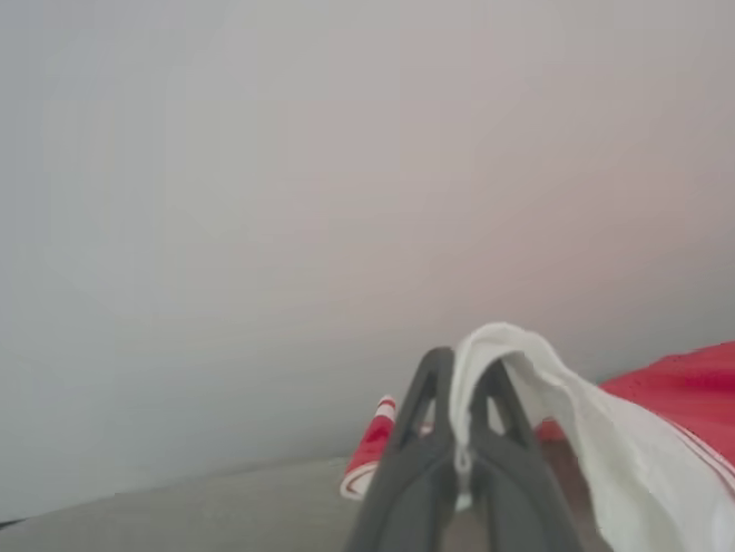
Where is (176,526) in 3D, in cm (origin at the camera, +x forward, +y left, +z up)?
(33.4, 10.7, -14.3)

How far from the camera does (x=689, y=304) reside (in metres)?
0.445

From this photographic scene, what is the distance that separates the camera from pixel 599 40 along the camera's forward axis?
1.026 feet

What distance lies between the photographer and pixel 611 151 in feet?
1.177

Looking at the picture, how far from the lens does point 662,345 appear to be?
0.482m

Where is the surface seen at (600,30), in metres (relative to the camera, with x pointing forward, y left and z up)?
(0.309, -0.139, 0.148)

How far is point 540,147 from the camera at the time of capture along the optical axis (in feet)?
1.191

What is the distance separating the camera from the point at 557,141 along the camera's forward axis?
0.359 m

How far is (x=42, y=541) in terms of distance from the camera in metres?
0.347

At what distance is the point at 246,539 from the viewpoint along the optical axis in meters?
0.317

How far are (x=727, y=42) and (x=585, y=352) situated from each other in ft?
0.960

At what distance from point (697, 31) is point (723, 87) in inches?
1.69

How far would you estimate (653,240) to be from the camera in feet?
1.320

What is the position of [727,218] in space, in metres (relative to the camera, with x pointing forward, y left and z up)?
(0.380, -0.276, 0.045)
